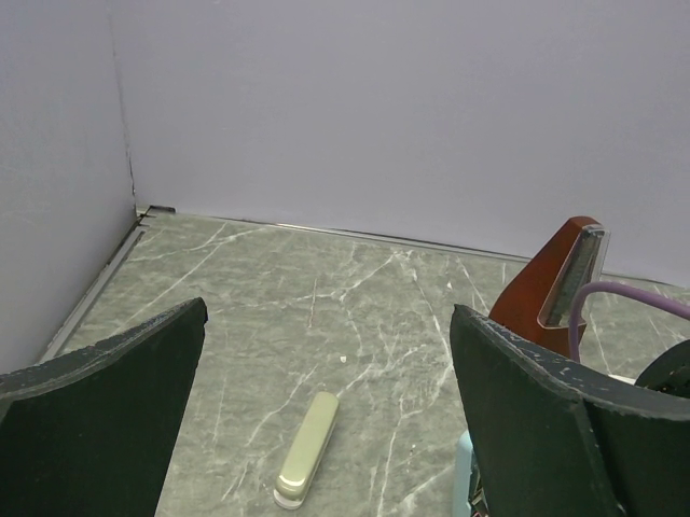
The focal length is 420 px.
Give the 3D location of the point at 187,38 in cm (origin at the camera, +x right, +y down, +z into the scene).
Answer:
(-22.2, -31.6, 59.3)

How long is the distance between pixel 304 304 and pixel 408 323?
15.2 centimetres

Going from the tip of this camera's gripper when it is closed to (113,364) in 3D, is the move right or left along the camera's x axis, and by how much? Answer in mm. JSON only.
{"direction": "left", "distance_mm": 44}

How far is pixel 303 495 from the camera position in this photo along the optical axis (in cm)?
37.9

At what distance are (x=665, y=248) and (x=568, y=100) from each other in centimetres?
38.7

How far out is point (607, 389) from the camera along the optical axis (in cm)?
7.5

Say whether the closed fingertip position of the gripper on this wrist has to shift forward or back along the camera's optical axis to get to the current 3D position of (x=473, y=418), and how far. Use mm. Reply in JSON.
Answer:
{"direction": "back", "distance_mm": 28}

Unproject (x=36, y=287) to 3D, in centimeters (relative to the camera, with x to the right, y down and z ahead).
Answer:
(-35.6, 3.0, 48.3)

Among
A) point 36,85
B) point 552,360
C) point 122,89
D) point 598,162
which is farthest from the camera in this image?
point 598,162

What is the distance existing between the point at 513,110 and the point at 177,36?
511mm

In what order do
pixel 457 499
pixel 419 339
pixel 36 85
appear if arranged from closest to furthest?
pixel 457 499 → pixel 36 85 → pixel 419 339

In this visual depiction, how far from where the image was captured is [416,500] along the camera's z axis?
1.357 ft

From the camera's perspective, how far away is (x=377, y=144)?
2.256ft

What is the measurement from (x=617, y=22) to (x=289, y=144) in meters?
0.499

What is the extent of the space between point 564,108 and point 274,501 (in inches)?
26.30

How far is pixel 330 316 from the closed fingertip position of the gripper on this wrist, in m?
0.453

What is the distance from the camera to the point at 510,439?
95 millimetres

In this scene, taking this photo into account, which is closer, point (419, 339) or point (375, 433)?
point (375, 433)

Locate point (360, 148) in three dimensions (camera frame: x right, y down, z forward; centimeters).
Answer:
(2.8, -18.5, 69.1)

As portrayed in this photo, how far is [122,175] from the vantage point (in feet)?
2.209

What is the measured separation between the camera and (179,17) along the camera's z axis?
578 millimetres

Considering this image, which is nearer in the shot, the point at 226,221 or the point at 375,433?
the point at 375,433

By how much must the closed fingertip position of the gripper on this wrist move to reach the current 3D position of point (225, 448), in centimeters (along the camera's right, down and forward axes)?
(-11.3, 17.1, 27.3)

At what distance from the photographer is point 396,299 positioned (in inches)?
25.57

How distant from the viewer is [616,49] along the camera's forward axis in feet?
1.961

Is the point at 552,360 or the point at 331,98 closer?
the point at 552,360

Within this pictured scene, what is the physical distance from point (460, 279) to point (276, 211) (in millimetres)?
345
